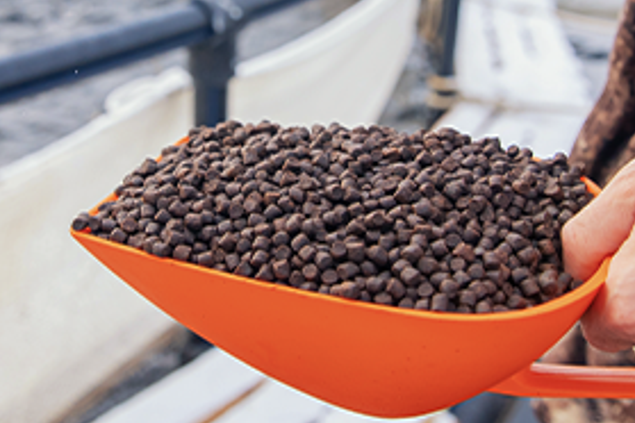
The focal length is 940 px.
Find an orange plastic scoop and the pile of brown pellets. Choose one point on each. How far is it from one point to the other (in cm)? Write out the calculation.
Orange plastic scoop: pixel (442, 349), depth ≈ 36.9 cm
Pile of brown pellets: pixel (356, 214), depth ≈ 42.5 cm
Gap across the image ≈ 5.8 cm
Depth gap = 42.5 - 36.9 = 5.6 cm
Total distance = √(gap across the image² + depth gap²) = √(5.8² + 5.6²) = 8.1 cm
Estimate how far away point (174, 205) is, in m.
0.427
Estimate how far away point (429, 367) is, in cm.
37.8
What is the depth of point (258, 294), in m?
0.385
